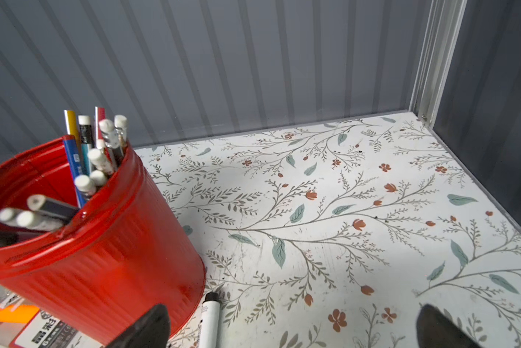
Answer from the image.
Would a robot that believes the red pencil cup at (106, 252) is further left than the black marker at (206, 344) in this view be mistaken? No.
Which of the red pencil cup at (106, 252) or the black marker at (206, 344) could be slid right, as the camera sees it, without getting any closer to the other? The black marker.
